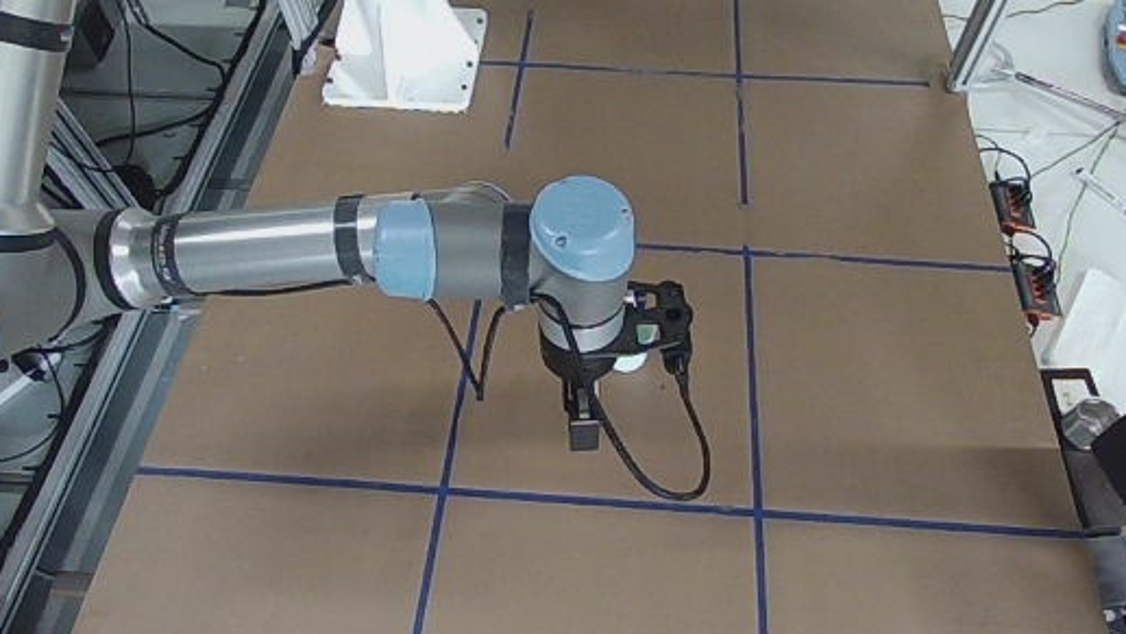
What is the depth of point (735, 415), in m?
1.08
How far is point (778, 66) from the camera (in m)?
1.48
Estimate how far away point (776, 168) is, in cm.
134.2
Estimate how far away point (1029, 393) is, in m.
1.10
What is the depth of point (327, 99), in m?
1.42
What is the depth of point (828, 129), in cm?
139.5
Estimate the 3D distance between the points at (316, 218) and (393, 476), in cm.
44.4
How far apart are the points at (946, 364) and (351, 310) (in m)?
0.85
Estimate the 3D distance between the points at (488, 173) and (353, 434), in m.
0.49
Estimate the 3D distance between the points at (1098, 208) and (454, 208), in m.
1.29
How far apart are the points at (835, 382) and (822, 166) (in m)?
0.40
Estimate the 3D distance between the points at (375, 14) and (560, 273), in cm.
92.1
